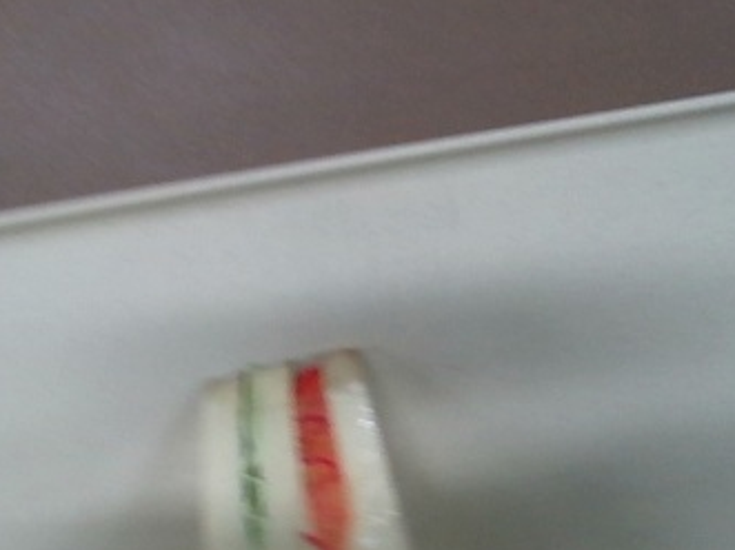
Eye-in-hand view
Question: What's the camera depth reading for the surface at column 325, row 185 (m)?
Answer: 0.254 m

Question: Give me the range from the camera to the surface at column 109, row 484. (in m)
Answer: 0.256 m

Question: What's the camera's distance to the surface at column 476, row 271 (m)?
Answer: 0.261 m

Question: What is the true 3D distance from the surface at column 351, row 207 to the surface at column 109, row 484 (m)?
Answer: 0.113 m

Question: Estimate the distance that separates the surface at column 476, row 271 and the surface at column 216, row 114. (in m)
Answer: 0.089 m

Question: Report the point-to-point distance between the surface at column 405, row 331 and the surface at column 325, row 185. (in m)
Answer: 0.050 m

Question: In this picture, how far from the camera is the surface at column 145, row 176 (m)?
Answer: 0.250 m

